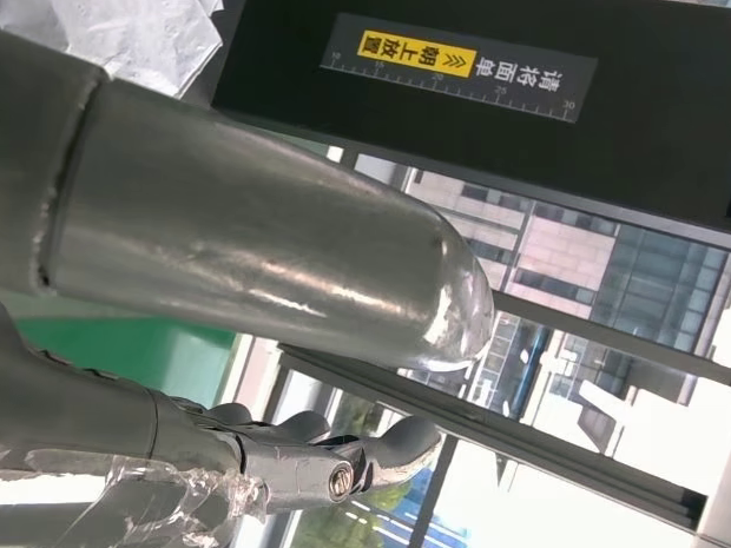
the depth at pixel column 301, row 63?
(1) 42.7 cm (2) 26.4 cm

1

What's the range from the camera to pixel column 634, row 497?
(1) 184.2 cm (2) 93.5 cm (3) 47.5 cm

1

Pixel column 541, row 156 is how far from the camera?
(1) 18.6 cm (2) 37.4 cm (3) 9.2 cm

2

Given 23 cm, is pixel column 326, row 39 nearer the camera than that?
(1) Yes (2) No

2

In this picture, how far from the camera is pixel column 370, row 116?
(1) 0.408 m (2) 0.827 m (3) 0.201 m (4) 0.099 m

1

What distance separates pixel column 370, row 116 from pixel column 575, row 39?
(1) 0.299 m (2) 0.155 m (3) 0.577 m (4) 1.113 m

2

